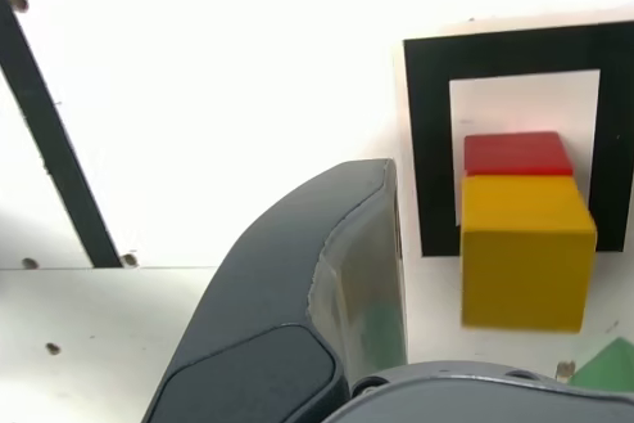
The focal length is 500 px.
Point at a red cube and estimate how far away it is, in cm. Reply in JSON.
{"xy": [516, 152], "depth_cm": 20.1}
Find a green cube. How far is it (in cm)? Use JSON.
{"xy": [619, 364], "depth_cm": 26.5}
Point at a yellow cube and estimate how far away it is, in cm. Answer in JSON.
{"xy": [526, 252], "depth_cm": 16.1}
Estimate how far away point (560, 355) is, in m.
0.28
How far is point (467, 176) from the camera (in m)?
0.19
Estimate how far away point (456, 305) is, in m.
0.27
